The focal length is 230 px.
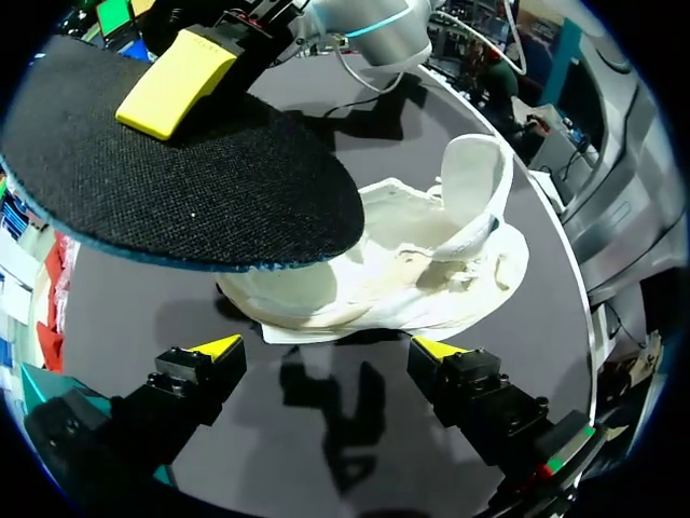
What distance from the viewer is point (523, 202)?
10.83 inches

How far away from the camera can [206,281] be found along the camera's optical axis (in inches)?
9.01

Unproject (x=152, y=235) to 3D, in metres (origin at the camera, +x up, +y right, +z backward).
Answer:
(0.005, -0.038, -0.035)

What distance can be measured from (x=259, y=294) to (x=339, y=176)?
7.9 centimetres

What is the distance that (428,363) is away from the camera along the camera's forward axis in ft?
0.28

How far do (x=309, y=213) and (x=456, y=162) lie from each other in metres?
0.08

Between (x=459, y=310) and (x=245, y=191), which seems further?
(x=459, y=310)

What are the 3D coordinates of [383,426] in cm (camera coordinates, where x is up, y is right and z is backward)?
(-15.2, 4.1, -16.2)

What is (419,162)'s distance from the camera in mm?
303

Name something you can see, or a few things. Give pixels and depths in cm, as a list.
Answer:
- insole (183, 172): 4.6 cm
- shoe (432, 269): 12.2 cm

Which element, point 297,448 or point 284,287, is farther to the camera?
point 297,448

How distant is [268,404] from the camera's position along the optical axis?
0.17 meters

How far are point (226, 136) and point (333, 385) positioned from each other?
199 mm

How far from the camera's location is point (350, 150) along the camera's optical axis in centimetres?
31.5

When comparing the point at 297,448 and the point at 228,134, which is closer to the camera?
the point at 228,134

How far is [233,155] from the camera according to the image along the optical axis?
61 millimetres

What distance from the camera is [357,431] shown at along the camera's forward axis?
0.530 feet

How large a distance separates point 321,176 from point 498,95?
115.67 inches
